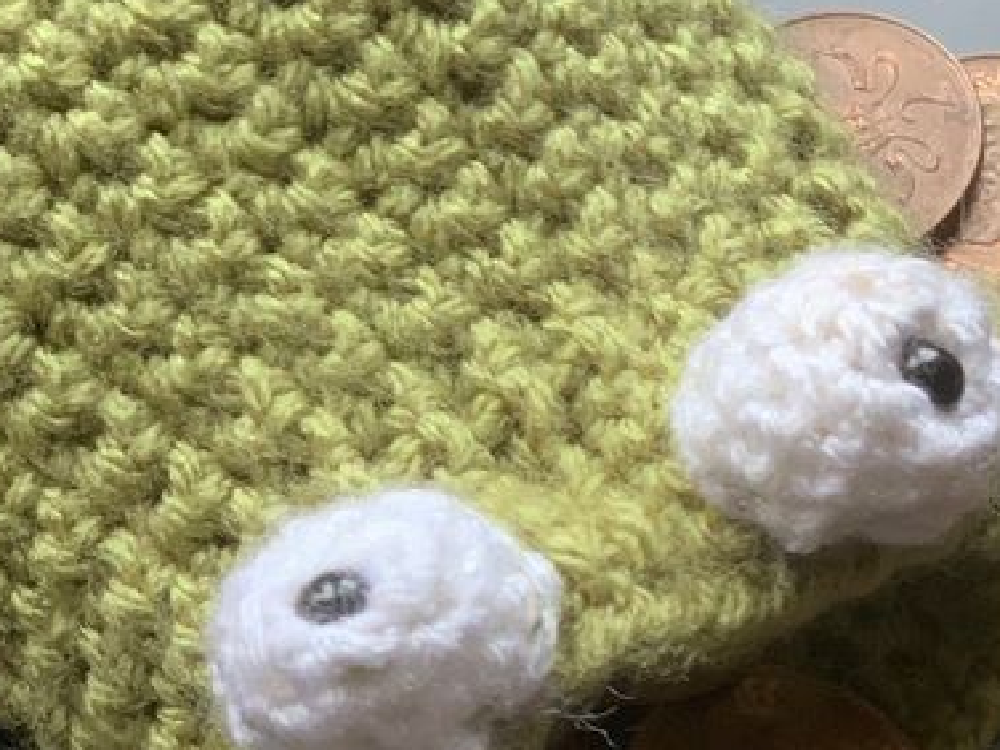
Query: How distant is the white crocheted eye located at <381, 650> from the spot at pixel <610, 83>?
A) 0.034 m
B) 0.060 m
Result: B
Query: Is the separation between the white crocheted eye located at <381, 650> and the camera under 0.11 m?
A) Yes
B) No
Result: B
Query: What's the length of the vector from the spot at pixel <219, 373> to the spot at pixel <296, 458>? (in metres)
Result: 0.009 m
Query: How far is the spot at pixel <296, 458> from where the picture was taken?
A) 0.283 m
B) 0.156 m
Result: A
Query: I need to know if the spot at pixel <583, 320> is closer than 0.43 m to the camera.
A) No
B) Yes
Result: B
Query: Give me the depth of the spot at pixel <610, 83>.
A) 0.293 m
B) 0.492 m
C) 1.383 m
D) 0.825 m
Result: A
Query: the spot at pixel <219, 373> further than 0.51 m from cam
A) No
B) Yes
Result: A
